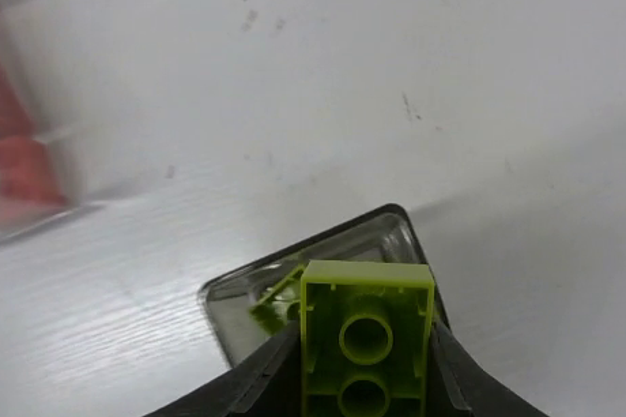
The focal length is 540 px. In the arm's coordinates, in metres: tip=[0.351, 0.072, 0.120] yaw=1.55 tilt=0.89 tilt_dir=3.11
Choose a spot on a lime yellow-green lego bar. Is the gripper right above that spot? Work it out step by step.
Lime yellow-green lego bar: at (365, 386)
Where the gripper would land: (365, 336)
Gap right in the picture ~ 0.000 m
Gap up in the picture ~ -0.012 m
Picture right, in the arm's axes = (cos(yaw), sin(yaw)) = (cos(1.55), sin(1.55)) = (0.021, 1.000)
Picture up, in the arm's axes = (-sin(yaw), cos(yaw)) = (-1.000, 0.021)
Move = gap right * picture right + gap up * picture up = 0.000 * (0.021, 1.000) + (-0.012) * (-1.000, 0.021) = (0.012, 0.000) m
New position = tip + move = (0.351, 0.072) + (0.012, 0.000) = (0.363, 0.072) m
Length of the move = sqrt(0.012**2 + 0.000**2) = 0.012 m
Lined up (within 0.02 m)? 0.012 < 0.02, so yes
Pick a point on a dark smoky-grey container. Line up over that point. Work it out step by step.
Dark smoky-grey container: at (242, 301)
Where the gripper would land: (365, 336)
Gap right in the picture ~ -0.047 m
Gap up in the picture ~ 0.007 m
Picture right, in the arm's axes = (cos(yaw), sin(yaw)) = (cos(1.55), sin(1.55)) = (0.021, 1.000)
Picture up, in the arm's axes = (-sin(yaw), cos(yaw)) = (-1.000, 0.021)
Move = gap right * picture right + gap up * picture up = -0.047 * (0.021, 1.000) + 0.007 * (-1.000, 0.021) = (-0.008, -0.047) m
New position = tip + move = (0.351, 0.072) + (-0.008, -0.047) = (0.343, 0.025) m
Length of the move = sqrt((-0.008)**2 + (-0.047)**2) = 0.048 m
Lined up to begin with (within 0.02 m)? 0.048 >= 0.02, so no
